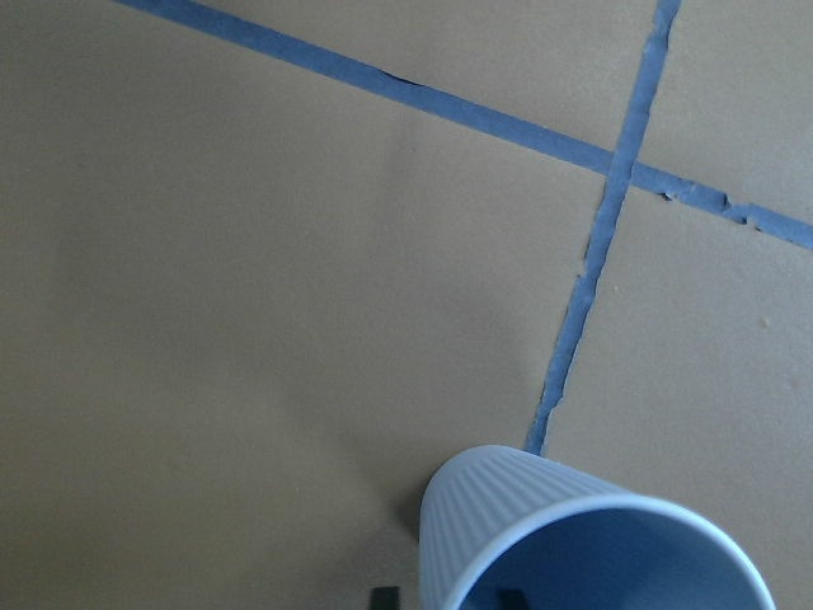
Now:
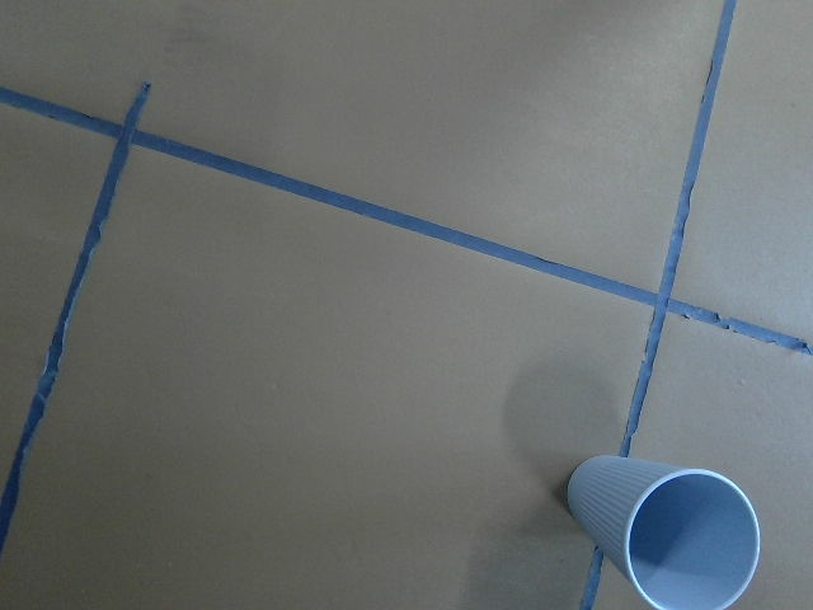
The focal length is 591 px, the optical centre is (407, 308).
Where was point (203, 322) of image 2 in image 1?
out of view
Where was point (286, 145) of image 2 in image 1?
out of view
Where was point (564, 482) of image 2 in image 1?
[418, 491]
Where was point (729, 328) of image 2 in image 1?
[747, 223]
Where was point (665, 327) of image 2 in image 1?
[624, 213]
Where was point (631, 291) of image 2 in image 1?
[563, 145]
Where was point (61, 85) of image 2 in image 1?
out of view
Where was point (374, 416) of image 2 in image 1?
[48, 355]
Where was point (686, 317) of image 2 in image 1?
[666, 197]
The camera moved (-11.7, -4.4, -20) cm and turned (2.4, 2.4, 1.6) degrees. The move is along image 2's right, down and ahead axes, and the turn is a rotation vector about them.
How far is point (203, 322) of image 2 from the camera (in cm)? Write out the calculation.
Match in image 1: out of view, so can't triangulate
Estimated depth ~ 39.6 cm
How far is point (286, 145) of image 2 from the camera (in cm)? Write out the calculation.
Match in image 1: out of view, so can't triangulate
Estimated depth ~ 41.0 cm
